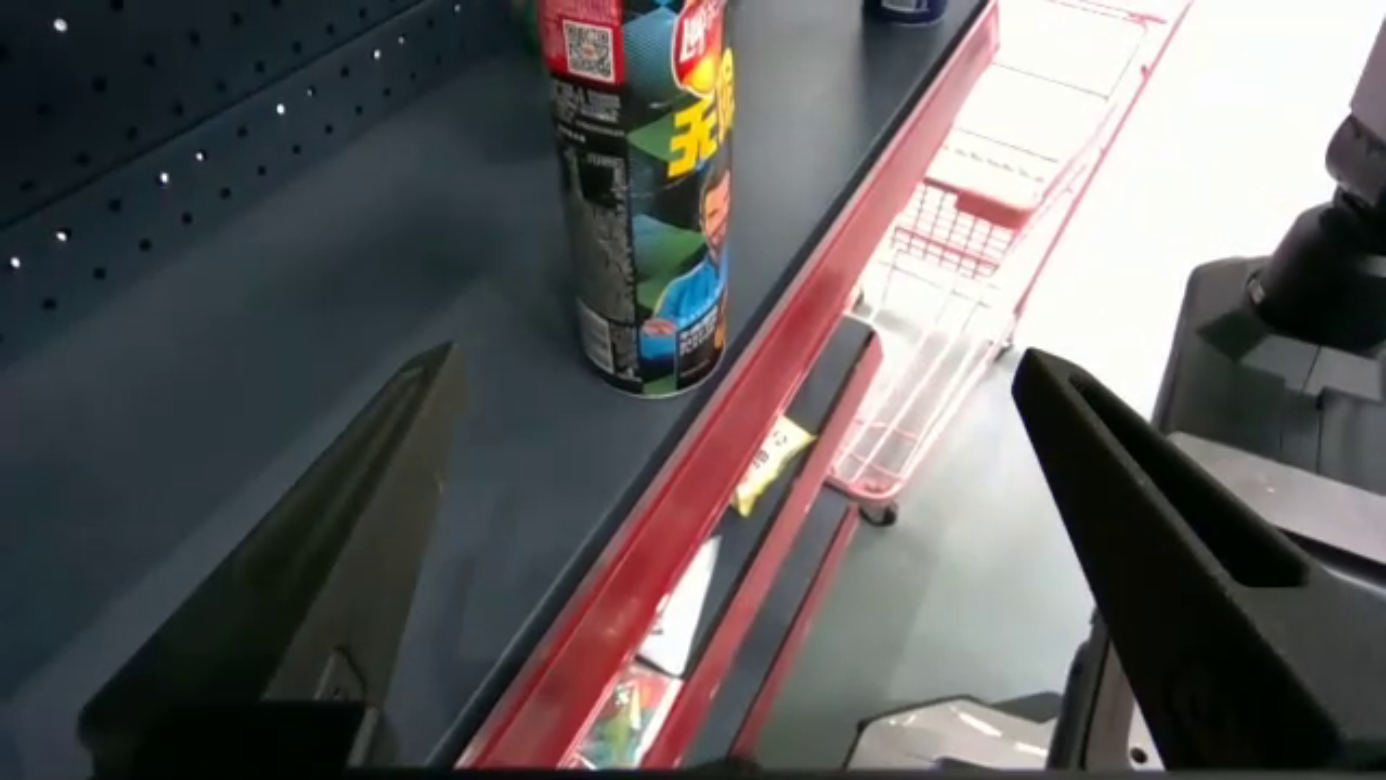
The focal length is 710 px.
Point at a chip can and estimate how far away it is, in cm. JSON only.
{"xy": [637, 53], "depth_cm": 20.9}
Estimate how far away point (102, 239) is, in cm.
35.1
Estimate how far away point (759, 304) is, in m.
0.36
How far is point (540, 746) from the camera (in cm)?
24.6
